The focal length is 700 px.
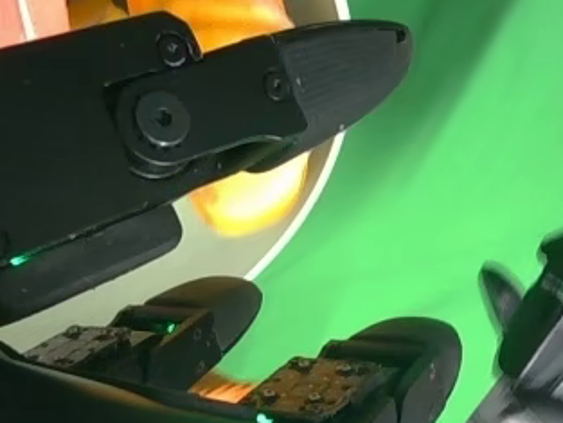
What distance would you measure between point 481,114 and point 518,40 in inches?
1.87

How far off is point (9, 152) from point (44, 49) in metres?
0.012

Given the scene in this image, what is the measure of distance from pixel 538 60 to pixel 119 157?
38.9 cm

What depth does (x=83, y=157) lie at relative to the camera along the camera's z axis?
0.262 feet

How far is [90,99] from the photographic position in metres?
0.081

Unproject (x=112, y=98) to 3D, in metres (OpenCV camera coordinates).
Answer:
(-0.019, -0.013, 0.082)

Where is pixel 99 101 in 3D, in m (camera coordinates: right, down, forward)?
(-0.020, -0.012, 0.082)

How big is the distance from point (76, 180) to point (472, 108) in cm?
37.3

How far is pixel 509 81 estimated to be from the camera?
0.422 metres

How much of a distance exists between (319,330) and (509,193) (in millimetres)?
168

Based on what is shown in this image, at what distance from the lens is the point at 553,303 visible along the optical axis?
261mm

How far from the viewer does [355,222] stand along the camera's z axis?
43.8 cm

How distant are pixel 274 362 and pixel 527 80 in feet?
0.833

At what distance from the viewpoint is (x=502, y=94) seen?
0.426 metres

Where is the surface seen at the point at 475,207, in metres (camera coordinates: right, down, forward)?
(0.136, -0.002, 0.488)

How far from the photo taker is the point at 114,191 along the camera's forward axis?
0.082 metres

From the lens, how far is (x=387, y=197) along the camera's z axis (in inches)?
17.22

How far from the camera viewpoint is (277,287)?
0.444 metres
